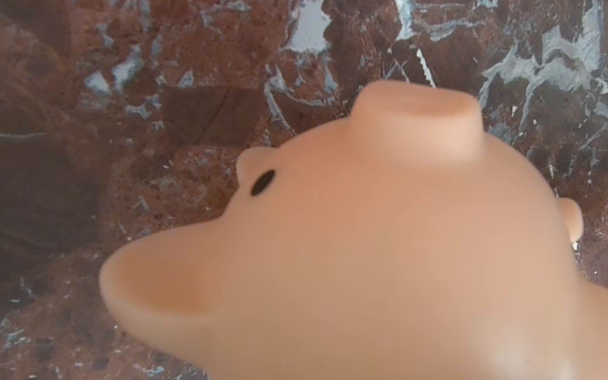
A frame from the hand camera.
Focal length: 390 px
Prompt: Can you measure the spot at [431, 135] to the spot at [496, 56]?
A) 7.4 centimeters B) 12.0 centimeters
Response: B) 12.0 centimeters

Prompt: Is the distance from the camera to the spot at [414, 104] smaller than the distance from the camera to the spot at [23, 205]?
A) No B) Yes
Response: B) Yes

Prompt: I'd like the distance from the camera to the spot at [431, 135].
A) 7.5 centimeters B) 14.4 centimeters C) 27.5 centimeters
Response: A) 7.5 centimeters

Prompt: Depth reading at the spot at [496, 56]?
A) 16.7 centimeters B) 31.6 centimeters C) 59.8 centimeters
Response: A) 16.7 centimeters

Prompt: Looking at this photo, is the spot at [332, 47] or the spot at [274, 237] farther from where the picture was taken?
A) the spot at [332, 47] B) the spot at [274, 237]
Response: A) the spot at [332, 47]

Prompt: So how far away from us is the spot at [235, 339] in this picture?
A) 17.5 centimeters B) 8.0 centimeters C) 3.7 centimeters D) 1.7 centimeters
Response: B) 8.0 centimeters

